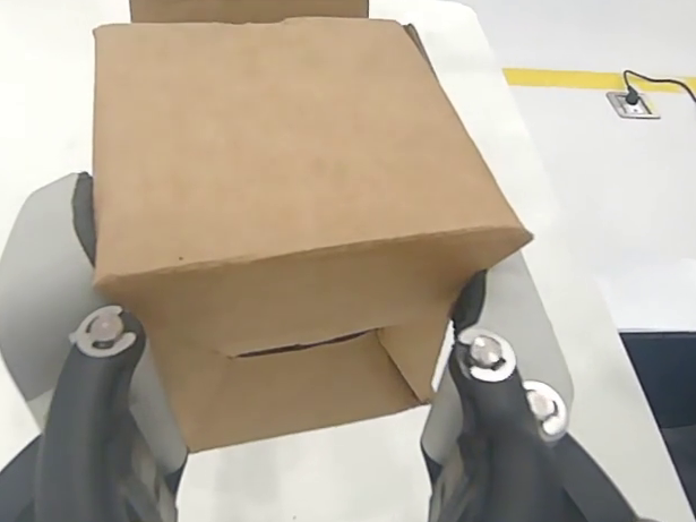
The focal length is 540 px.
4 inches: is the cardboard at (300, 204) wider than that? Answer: nope
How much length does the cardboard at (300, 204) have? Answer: I'd say 4.3 inches.
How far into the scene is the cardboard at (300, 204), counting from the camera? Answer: Roughly 3.9 inches from the viewpoint.
